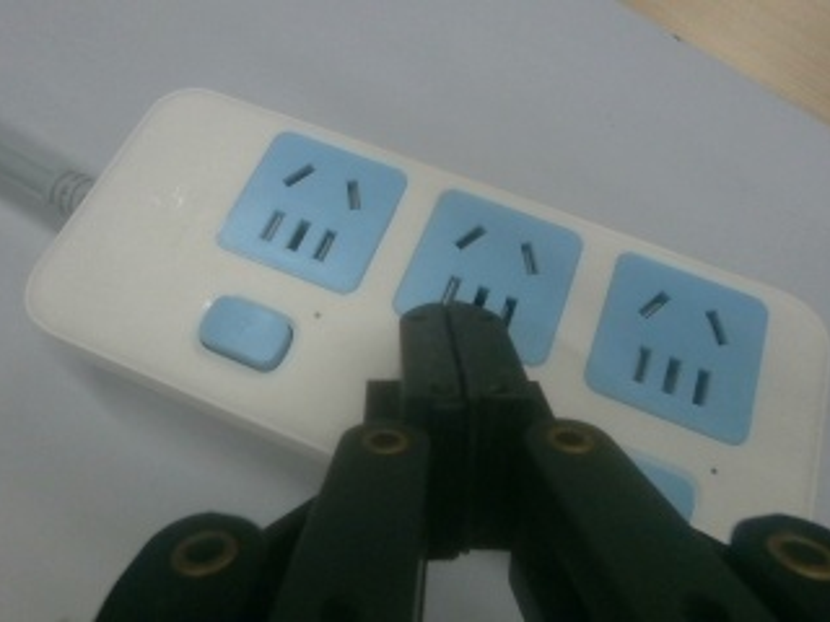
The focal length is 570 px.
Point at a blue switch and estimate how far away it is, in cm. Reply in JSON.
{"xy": [245, 330], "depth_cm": 11.6}
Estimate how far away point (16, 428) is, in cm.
13.6
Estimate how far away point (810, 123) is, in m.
0.18
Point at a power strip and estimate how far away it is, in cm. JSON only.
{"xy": [260, 234], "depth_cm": 12.5}
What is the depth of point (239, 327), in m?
0.12
